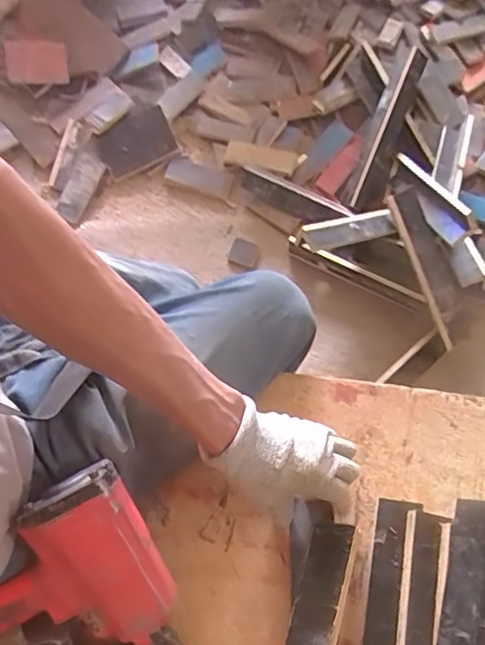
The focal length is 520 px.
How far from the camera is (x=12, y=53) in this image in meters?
1.835

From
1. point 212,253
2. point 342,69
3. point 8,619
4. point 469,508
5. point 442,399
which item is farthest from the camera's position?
point 342,69

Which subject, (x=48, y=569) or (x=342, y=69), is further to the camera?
(x=342, y=69)

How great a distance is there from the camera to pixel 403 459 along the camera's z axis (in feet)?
1.795

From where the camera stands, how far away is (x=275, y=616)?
465mm

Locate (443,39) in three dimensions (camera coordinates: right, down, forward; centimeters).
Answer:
(56.7, -71.2, 175.3)

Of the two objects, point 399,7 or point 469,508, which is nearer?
point 469,508

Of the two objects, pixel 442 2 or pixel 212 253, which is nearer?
pixel 212 253

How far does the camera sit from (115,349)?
39.6cm

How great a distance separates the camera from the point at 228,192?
1.625 meters

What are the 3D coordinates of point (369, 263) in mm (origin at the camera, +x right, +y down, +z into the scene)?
(331, -114, 1448)

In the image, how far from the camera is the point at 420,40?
173.5cm

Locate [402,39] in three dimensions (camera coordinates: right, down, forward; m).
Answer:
(0.436, -0.686, 1.697)

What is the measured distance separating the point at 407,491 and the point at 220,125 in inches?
55.64

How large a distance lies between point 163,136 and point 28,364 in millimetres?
1339

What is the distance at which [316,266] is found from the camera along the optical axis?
1.460m

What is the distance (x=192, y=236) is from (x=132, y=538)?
48.72 inches

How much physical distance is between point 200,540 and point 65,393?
204 millimetres

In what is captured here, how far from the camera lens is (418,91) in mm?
1654

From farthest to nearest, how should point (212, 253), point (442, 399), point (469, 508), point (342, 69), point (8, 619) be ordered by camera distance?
1. point (342, 69)
2. point (212, 253)
3. point (442, 399)
4. point (469, 508)
5. point (8, 619)

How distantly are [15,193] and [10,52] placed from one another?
1.679 meters

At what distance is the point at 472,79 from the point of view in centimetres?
171.5

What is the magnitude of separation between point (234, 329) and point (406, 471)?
0.792ft
